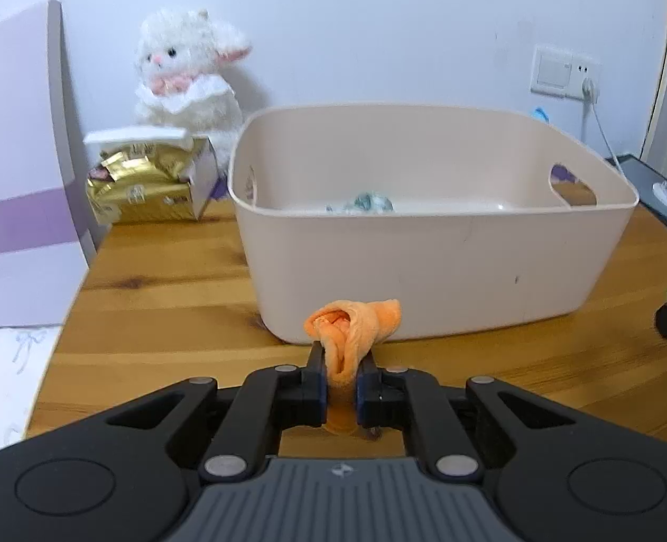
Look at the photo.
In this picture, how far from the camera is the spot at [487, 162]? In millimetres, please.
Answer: 389 millimetres
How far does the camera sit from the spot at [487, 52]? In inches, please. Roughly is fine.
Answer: 22 inches
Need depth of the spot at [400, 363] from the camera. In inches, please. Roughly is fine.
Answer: 10 inches
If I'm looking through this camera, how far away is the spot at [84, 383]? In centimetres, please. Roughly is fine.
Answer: 24 centimetres
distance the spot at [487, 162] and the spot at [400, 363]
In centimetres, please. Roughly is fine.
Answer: 25 centimetres
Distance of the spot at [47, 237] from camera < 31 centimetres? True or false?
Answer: False
